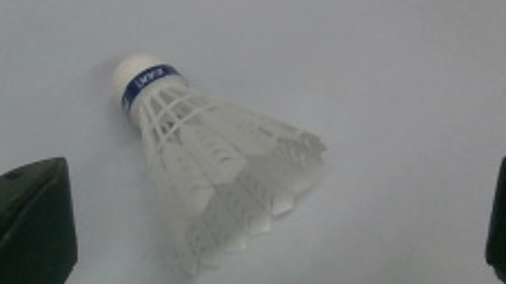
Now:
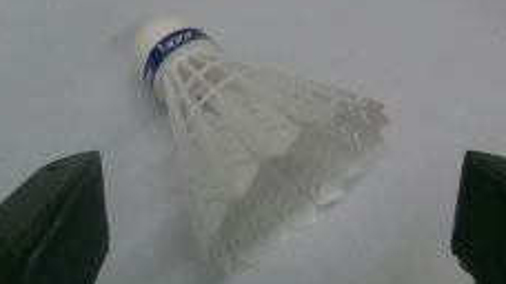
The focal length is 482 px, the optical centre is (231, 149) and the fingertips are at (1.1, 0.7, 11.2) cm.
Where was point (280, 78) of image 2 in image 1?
[235, 114]
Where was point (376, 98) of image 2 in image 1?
[314, 131]
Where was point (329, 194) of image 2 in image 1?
[281, 206]
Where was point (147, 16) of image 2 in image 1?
[124, 51]
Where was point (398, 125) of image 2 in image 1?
[334, 151]
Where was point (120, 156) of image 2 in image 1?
[99, 172]
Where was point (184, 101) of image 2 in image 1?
[156, 130]
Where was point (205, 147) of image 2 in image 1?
[171, 171]
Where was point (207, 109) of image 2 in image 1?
[173, 140]
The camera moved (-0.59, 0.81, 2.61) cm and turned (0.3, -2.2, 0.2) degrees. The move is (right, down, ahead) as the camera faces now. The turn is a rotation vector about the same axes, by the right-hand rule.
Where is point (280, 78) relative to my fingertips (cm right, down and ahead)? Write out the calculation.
Same point in image 1: (235, 114)
Lens distortion: small
With the camera's turn undone = (235, 114) rotated by (-0.3, 2.2, -0.2) degrees = (253, 116)
Shift in y = 116 − 78 = 38 px
Pixels from centre = 116 − 149 = -33 px
Depth = (focal length × move down − pixels from centre × move ahead) ÷ shift = (482 × 0.81 − (-33) × 2.61) ÷ 38 = (390.42 − (-86.13)) ÷ 38 = 476.55 ÷ 38 = 12.5 cm
Right of the camera = (x − centre x) × depth ÷ focal length = (280 − 231) × 12.5 ÷ 482 = 1.3 cm
Down from the camera = (y − centre y) × depth ÷ focal length = (78 − 149) × 12.5 ÷ 482 = -1.8 cm
Offset = (right, down, depth) − fingertips = (1.3, -1.8, 12.5) − (1.1, 0.7, 11.2) = (0.2, -2.5, 1.3) cm
If I closed now, would that point be between the fingertips? no
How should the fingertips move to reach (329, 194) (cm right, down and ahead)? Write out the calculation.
Same point in image 1: (281, 206)
Lens distortion: small
With the camera's turn undone = (281, 206) rotated by (-0.3, 2.2, -0.2) degrees = (300, 209)
Shift in x = 300 − 329 = -29 px
Pixels from centre = 300 − 231 = 69 px
Depth = (focal length × move right − pixels from centre × move ahead) ÷ shift = (482 × (-0.59) − 69 × 2.61) ÷ (-29) = (-284.38 − 180.09) ÷ (-29) = -464.47 ÷ (-29) = 16.0 cm
Right of the camera = (x − centre x) × depth ÷ focal length = (329 − 231) × 16.0 ÷ 482 = 3.3 cm
Down from the camera = (y − centre y) × depth ÷ focal length = (194 − 149) × 16.0 ÷ 482 = 1.5 cm
Offset = (right, down, depth) − fingertips = (3.3, 1.5, 16.0) − (1.1, 0.7, 11.2) = (2.2, 0.8, 4.8) cm
If I closed now, would that point be between the fingertips? no
